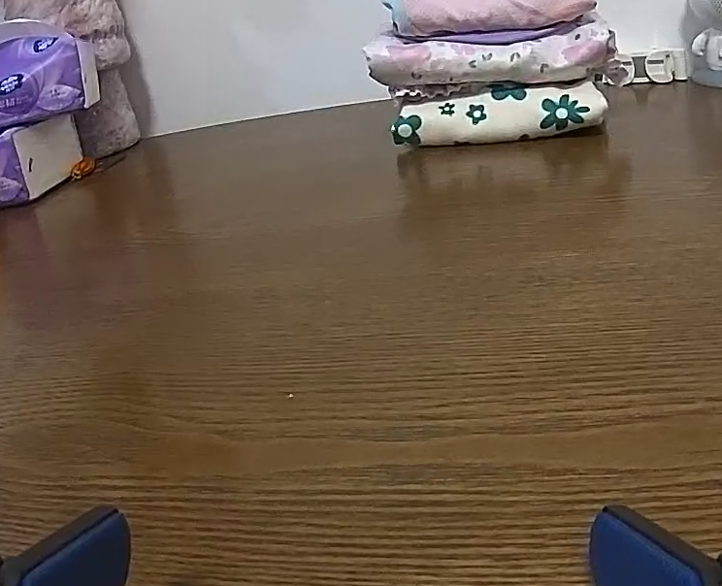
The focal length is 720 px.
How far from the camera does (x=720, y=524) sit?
165mm

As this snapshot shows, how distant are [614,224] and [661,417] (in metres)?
0.16

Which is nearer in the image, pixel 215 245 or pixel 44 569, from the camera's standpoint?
pixel 44 569

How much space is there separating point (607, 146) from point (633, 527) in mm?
401

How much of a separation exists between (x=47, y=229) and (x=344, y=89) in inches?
14.59

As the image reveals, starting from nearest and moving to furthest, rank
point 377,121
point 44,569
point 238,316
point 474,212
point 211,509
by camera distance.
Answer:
point 44,569, point 211,509, point 238,316, point 474,212, point 377,121

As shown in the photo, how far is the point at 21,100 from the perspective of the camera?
0.60 meters

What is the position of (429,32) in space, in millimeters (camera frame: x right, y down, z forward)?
(49, -188, 498)

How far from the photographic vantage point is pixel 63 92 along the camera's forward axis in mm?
612

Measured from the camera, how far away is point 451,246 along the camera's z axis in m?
0.36

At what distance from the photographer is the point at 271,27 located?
76.0cm

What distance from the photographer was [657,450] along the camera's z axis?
0.20m

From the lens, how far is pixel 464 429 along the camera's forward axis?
223 mm

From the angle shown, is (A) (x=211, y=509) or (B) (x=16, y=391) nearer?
(A) (x=211, y=509)

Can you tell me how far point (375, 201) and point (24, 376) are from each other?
23.1 cm

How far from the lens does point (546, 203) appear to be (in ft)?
1.28

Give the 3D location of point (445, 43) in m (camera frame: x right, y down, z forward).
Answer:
(0.060, -0.180, 0.498)

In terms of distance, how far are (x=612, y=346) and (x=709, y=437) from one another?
2.37 inches

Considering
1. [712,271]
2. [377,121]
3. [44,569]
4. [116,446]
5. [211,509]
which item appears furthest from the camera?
[377,121]

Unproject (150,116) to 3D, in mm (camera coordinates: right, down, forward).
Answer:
(-253, -215, 836)

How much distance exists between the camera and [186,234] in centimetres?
45.2

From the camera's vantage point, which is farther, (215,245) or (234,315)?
(215,245)

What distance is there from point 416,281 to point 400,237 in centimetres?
6.0
